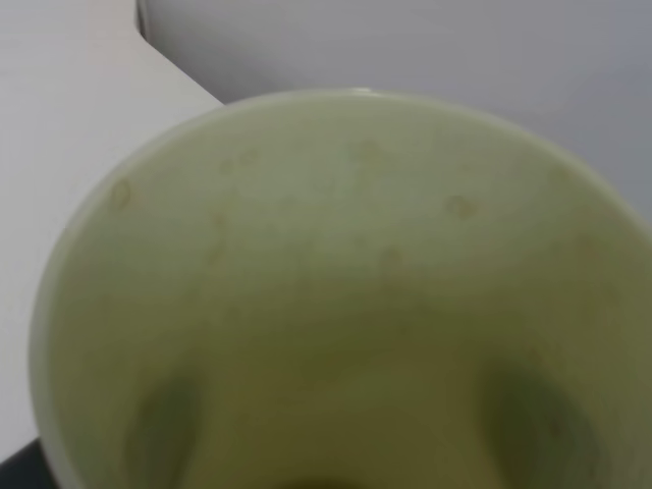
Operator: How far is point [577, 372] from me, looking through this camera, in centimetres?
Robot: 11.2 cm.
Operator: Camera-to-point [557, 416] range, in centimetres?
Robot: 11.9 cm.
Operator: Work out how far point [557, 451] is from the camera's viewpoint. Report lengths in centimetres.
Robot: 11.8 cm.
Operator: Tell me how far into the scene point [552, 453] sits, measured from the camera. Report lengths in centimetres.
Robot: 11.9 cm.
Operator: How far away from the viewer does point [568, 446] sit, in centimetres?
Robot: 11.5 cm.
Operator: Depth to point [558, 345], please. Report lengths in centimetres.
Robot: 11.7 cm.
